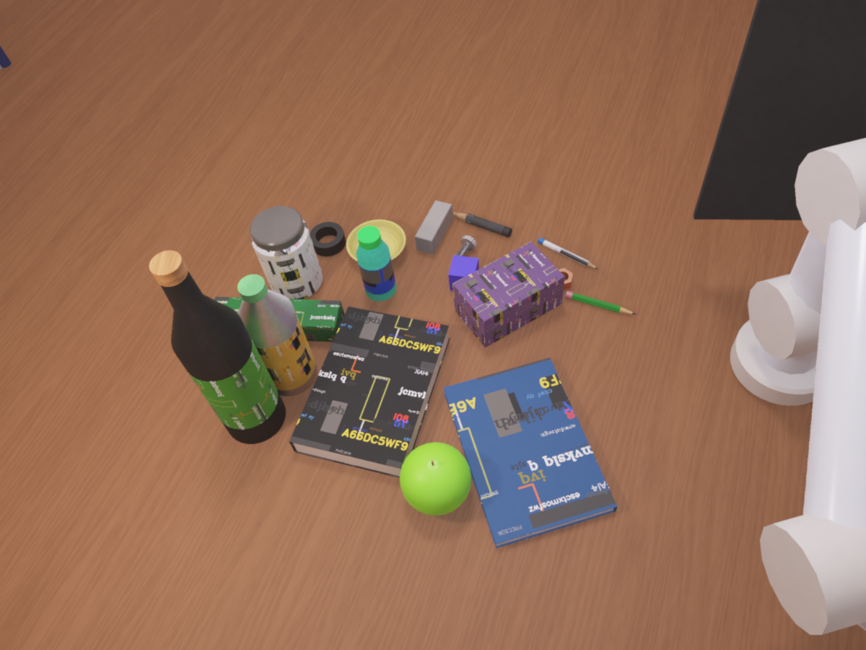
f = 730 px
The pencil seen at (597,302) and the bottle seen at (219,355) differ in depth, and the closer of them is the bottle.
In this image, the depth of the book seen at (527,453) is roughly 0.842 m.
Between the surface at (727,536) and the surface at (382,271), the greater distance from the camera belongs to the surface at (382,271).
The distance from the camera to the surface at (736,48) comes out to 1.263 m.
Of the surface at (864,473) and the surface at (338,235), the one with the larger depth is the surface at (338,235).
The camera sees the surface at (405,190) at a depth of 1.129 m.
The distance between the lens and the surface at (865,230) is 0.625 m.
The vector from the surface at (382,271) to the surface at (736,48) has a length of 0.783 m.
